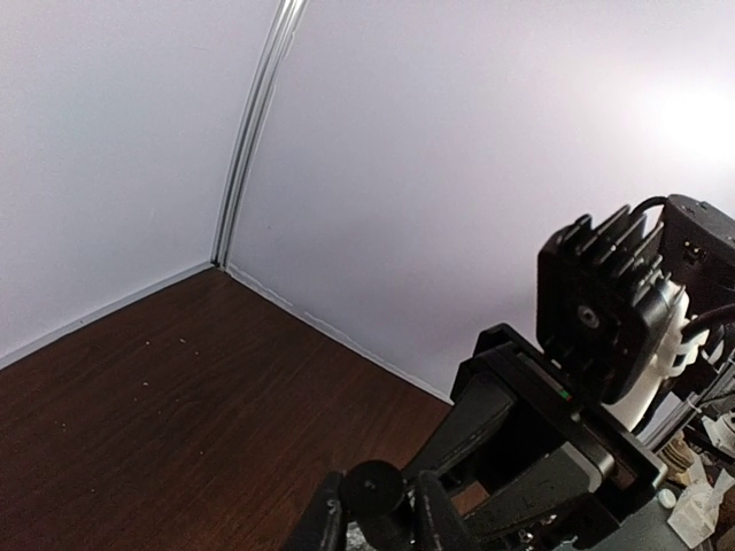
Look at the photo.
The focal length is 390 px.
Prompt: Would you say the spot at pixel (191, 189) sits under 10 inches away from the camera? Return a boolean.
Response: False

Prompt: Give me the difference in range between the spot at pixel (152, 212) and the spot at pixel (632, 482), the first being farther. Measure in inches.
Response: The spot at pixel (152, 212) is farther by 19.1 inches.

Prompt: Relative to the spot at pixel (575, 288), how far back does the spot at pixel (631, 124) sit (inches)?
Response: Around 15.4 inches deeper.

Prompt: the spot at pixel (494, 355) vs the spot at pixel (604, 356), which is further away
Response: the spot at pixel (494, 355)

